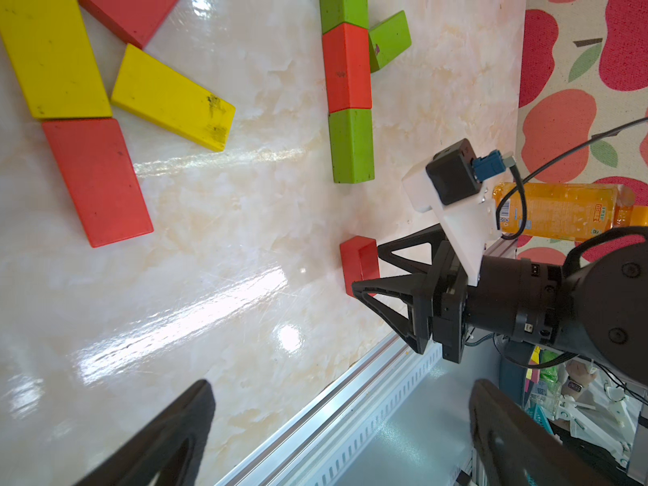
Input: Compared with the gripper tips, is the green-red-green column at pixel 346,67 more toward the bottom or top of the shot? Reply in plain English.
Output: The green-red-green column at pixel 346,67 is closer to the top edge than the gripper tips.
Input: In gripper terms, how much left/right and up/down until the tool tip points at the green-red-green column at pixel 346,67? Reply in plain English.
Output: It needs 0.3cm right and 10.5cm up.
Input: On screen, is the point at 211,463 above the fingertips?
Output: No.
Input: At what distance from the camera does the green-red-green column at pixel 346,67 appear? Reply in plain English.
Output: 22.7cm from the camera.
